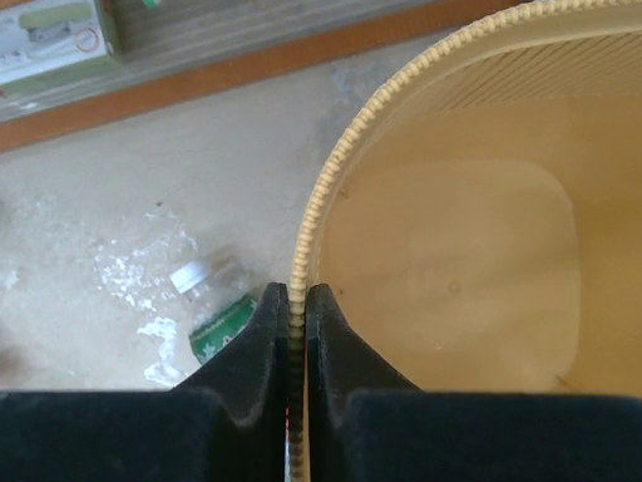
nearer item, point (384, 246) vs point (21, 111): point (384, 246)
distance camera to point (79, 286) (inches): 17.7
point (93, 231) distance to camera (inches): 17.5
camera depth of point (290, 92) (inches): 16.9
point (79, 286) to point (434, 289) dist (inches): 13.9
